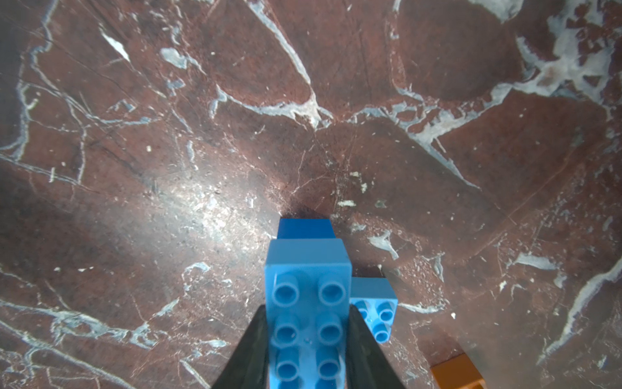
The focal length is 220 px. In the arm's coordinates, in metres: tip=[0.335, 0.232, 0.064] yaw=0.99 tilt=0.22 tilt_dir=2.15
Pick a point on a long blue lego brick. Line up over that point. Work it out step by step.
Long blue lego brick: at (307, 265)
Spot straight below the gripper: (307, 315)
Gap right in the image ≈ 0.000 m
Gap up in the image ≈ 0.030 m
Image right, in the arm's axes = (cos(yaw), sin(yaw)) = (cos(0.99), sin(0.99)) = (0.549, 0.836)
Image up, in the arm's axes = (-sin(yaw), cos(yaw)) = (-0.836, 0.549)
Move = gap right × image right + gap up × image up = 0.000 × (0.549, 0.836) + 0.030 × (-0.836, 0.549) = (-0.025, 0.016) m
Goal = tip + move = (0.335, 0.232) + (-0.025, 0.016) = (0.310, 0.248) m
Distance to move = √((-0.025)² + 0.016²) = 0.030 m
Lined up to begin with (within 0.02 m)? 0.030 ≥ 0.02, so no
